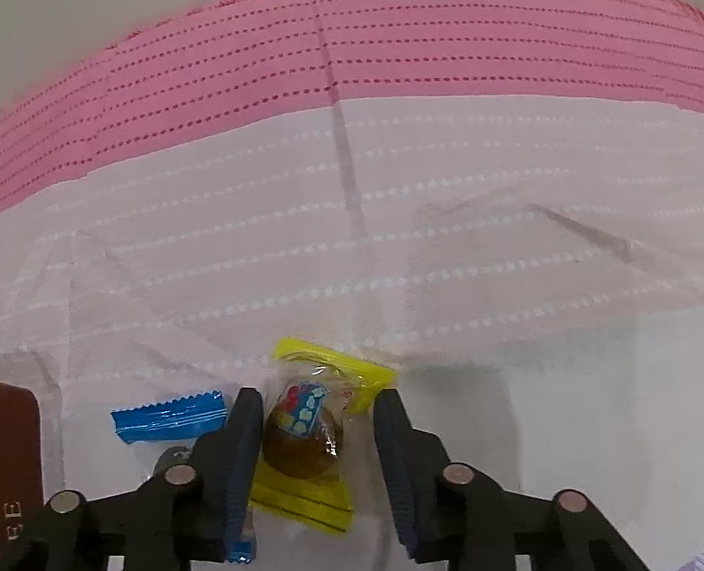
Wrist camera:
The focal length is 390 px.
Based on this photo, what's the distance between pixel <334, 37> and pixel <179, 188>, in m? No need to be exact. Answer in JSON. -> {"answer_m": 0.13}
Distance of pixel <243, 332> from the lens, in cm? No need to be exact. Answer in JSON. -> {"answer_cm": 14}
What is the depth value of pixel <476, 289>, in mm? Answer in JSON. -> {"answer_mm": 143}
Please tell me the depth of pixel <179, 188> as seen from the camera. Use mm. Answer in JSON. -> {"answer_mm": 173}
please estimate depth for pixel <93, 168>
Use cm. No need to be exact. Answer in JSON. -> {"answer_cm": 19}
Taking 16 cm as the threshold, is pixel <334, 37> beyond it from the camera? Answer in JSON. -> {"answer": true}
